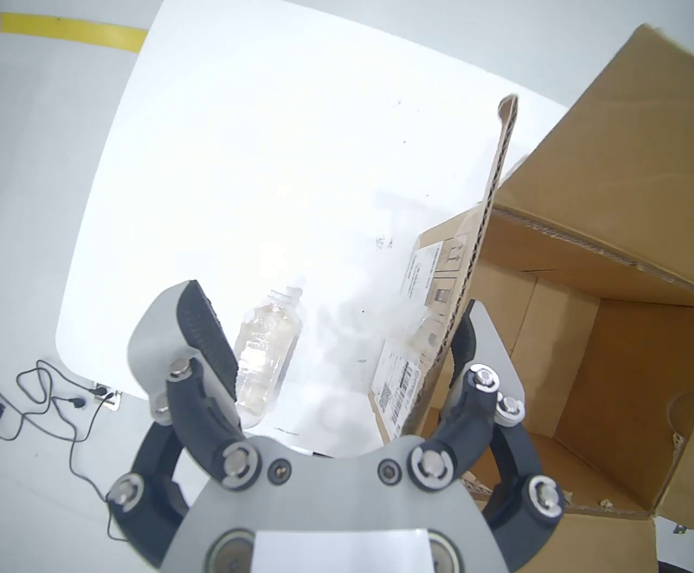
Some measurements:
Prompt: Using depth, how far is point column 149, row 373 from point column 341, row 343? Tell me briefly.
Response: It's about 290 mm.

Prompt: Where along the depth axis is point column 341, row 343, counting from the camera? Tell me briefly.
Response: Roughly 361 mm from the viewpoint.

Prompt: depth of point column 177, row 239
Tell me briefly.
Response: 346 mm, roughly.

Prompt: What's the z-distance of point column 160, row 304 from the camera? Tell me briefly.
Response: Maybe 96 mm.

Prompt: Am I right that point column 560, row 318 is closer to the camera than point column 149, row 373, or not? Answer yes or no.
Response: no

